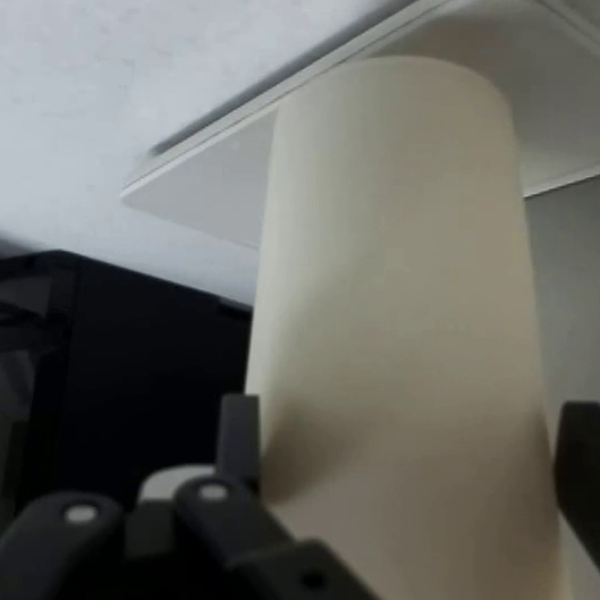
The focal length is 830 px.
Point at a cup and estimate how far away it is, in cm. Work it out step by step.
Position in the image: (406, 314)
Edge pixels: (247, 365), (539, 333)
Size in the image = √((539 - 247)² + (365 - 333)²) = 294 px
True size ≈ 6.3 cm
Distance from the camera = focal length · true size / size in the image = 830 · 6.3 / 294 = 17.8 cm
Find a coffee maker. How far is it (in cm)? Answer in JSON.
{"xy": [127, 371], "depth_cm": 47.1}
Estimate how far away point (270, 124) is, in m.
0.253
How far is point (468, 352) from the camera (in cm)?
16.5
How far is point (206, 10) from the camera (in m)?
0.235
